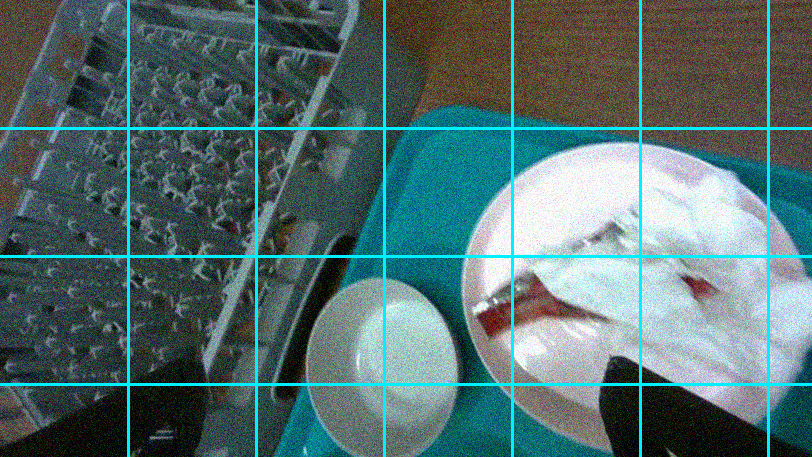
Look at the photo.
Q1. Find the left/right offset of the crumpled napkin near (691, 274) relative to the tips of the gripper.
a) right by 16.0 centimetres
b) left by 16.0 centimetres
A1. a)

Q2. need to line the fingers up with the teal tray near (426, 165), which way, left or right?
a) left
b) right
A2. b)

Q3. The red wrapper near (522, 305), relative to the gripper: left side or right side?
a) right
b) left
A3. a)

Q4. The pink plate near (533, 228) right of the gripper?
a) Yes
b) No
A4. a)

